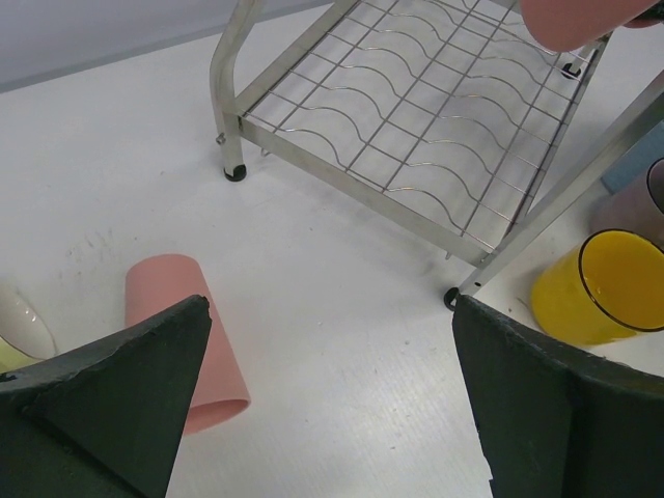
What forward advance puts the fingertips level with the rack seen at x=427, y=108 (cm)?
approx. 36.8 cm
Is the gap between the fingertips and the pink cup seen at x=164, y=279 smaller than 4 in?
no
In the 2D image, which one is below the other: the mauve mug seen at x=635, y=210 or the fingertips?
the fingertips
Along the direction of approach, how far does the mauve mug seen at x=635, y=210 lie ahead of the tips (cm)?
approx. 18.9 cm
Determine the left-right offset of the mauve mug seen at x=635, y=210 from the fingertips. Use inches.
right: 10.9 in
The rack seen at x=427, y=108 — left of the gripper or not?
no
